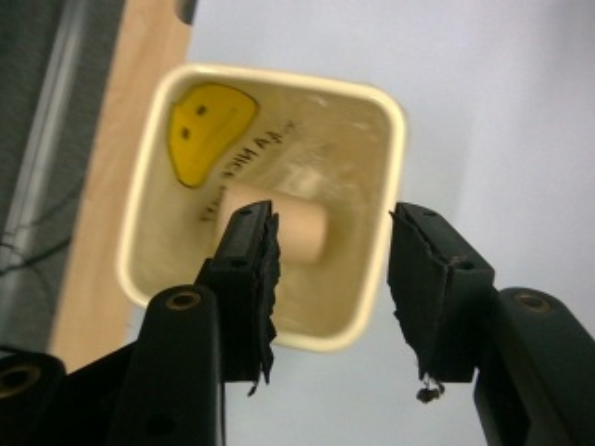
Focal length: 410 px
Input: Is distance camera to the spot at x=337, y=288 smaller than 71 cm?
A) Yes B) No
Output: A)
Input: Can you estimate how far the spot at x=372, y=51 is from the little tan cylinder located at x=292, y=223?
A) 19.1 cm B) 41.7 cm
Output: A)
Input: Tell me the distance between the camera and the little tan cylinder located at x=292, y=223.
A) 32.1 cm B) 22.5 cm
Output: A)
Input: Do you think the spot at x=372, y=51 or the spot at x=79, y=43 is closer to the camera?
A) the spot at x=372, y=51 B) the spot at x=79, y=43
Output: A)
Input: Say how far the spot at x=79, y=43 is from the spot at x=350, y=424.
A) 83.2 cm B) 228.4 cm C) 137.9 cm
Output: C)
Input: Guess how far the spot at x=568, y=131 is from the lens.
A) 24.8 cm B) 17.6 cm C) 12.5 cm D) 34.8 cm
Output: D)
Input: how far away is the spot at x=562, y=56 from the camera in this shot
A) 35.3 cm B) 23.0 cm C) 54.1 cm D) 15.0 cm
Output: A)
